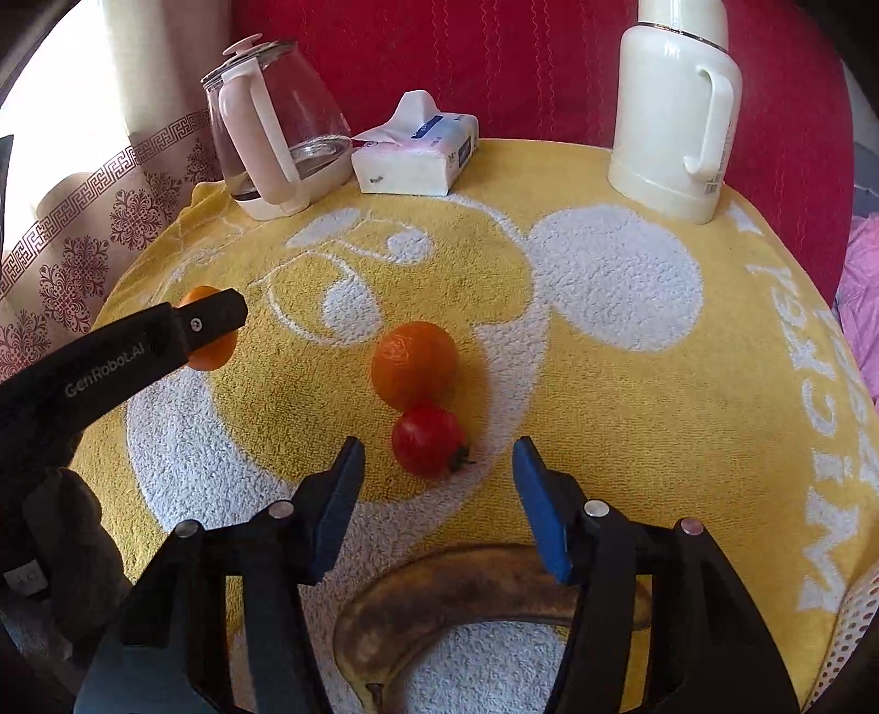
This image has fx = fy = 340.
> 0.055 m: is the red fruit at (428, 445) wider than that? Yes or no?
no
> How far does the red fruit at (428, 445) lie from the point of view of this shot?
0.122 m
